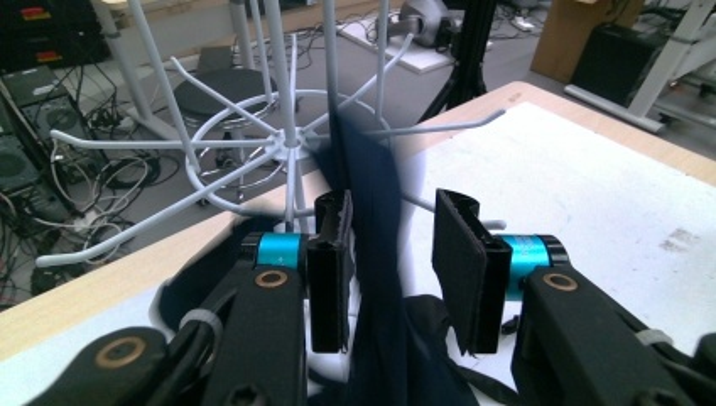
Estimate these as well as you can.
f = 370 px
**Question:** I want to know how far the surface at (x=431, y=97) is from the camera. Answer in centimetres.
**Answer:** 199.2 cm

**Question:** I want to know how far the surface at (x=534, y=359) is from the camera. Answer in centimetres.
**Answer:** 6.9 cm

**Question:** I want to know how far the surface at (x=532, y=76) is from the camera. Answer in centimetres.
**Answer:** 215.4 cm

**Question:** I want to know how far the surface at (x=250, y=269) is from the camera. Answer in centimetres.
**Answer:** 7.6 cm

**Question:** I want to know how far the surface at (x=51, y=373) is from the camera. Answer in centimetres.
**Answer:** 29.4 cm

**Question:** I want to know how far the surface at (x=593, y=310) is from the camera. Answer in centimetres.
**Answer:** 6.0 cm

